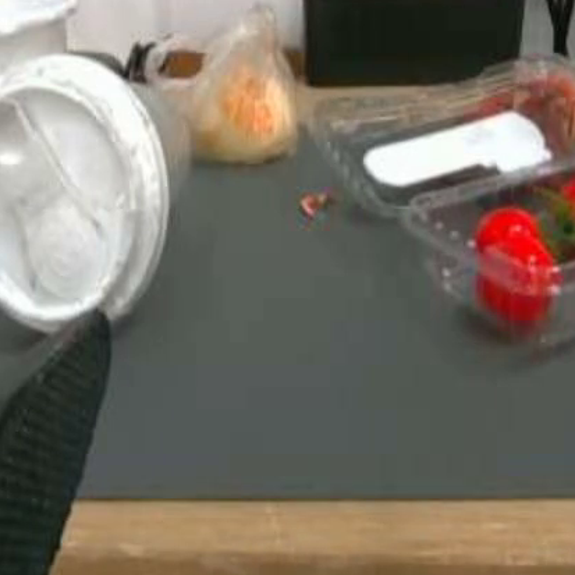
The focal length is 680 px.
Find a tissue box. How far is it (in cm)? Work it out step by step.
Location: (373, 35)
Opposite edges: (305, 36), (521, 32)
Span in pixels = √((521 - 305)² + (36 - 32)²) = 216 px
Real span ≈ 22.6 cm
Depth = focal length × real span / span in pixels = 680 × 22.6 / 216 = 71.1 cm
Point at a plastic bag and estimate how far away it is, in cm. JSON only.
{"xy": [240, 107], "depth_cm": 47.9}
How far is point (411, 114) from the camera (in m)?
0.44
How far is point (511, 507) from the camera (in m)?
0.21
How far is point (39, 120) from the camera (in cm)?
27.0
